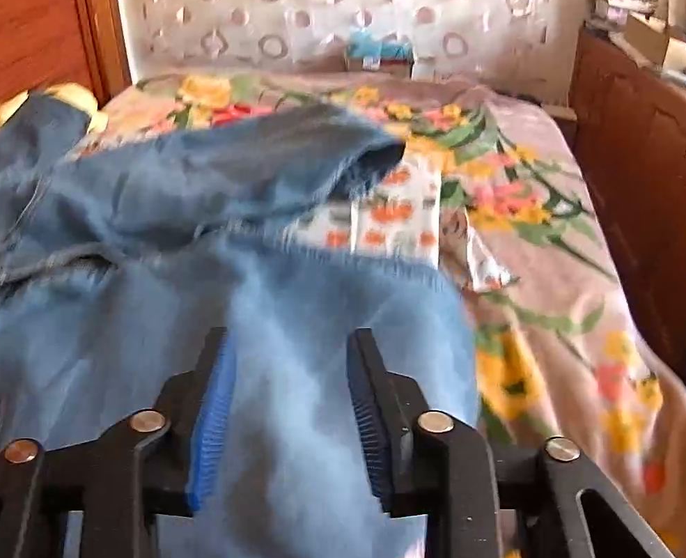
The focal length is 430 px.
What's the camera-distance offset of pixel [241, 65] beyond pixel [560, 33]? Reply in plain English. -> 41 centimetres, approximately.
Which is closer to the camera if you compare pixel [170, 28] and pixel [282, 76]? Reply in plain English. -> Pixel [282, 76].
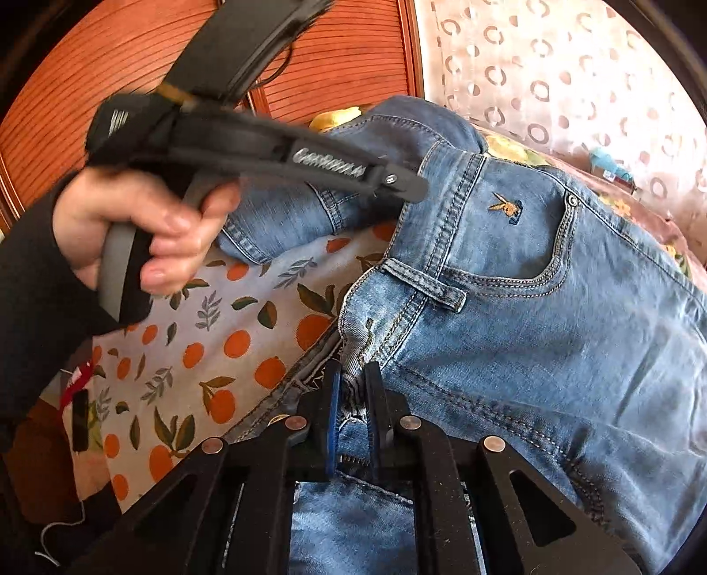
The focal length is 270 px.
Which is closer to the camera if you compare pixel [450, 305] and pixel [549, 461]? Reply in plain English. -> Pixel [549, 461].
